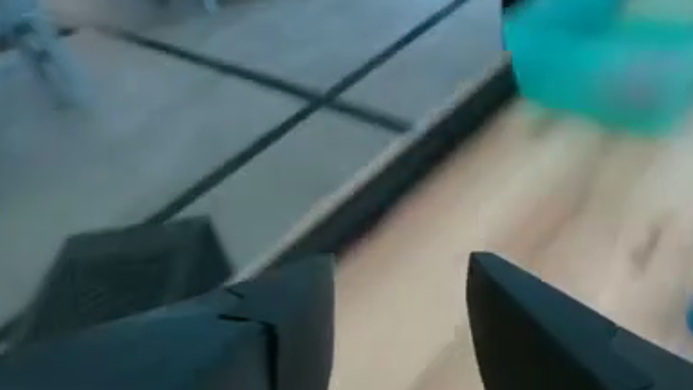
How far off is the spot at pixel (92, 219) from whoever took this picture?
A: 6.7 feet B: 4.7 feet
A

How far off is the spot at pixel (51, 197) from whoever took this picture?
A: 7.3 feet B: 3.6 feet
A

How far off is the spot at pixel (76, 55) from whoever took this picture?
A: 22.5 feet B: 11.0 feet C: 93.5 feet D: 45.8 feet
B

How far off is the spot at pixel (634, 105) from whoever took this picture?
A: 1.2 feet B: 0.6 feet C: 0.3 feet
A

